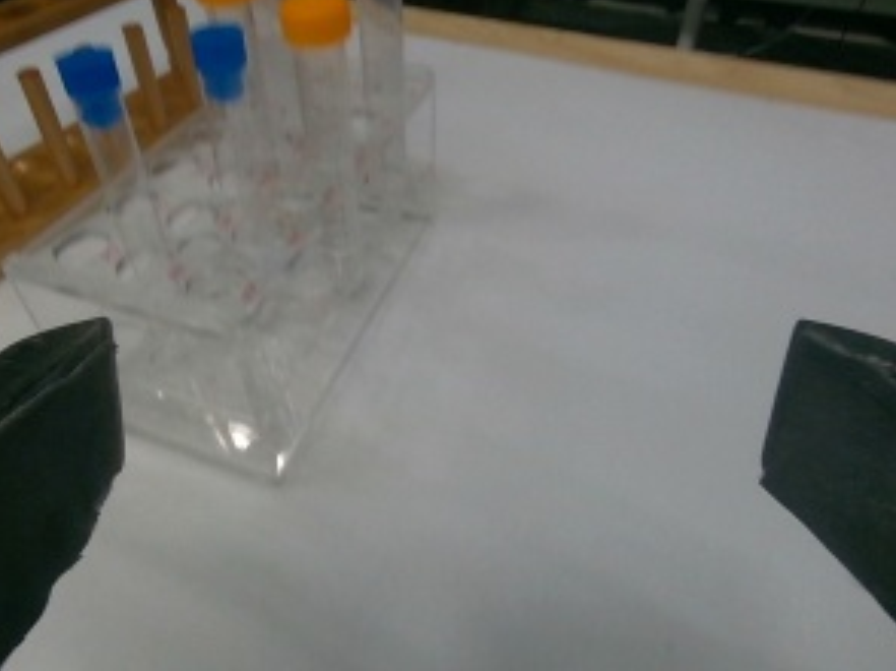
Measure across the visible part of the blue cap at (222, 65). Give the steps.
Real size ~ 2.0 cm
Edge pixels: (215, 27), (229, 98)
Apparent size = sqrt((229 - 215)**2 + (98 - 27)**2) = 72 px
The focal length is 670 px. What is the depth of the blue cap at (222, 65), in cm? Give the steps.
Depth = focal length * real size / apparent size = 670 * 2.0 / 72 = 18.6 cm
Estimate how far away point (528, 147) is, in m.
0.36
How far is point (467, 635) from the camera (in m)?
0.18
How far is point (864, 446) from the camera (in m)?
0.07
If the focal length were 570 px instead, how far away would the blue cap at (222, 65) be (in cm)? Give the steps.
Depth = focal length * real size / apparent size = 570 * 2.0 / 72 = 15.8 cm
